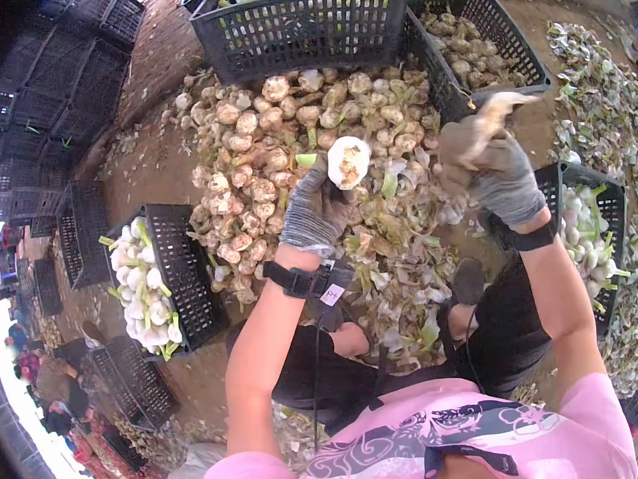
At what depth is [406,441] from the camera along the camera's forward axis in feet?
0.636

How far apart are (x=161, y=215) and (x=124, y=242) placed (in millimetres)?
160

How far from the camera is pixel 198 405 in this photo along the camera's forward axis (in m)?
1.018

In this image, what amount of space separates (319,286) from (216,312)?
2.011 ft

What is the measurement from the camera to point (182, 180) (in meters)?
0.840

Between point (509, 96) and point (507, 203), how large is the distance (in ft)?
0.375

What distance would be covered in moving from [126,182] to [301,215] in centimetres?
111.5

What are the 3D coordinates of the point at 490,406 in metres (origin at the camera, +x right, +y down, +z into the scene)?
(0.196, 0.199, 0.209)

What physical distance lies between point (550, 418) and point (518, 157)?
0.274 metres

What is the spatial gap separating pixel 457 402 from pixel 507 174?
0.267 meters

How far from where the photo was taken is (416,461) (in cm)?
17.5

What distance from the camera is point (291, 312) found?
317 millimetres

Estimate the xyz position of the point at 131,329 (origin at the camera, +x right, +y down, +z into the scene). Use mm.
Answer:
(-623, 275, 646)

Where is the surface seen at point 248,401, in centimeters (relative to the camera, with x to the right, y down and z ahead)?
(-9.3, 19.6, 26.8)

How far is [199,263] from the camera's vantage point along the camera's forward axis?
2.646 feet

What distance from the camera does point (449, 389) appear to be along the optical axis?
1.215 feet

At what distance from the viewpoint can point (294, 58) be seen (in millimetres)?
571

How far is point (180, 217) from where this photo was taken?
0.768 m
